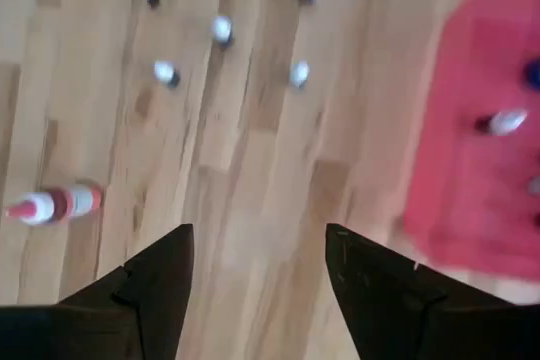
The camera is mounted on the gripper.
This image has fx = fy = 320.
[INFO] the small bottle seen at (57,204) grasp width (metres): 0.03
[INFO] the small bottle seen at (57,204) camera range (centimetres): 30
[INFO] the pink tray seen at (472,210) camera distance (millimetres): 330
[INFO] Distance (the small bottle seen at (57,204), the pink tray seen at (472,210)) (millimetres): 410
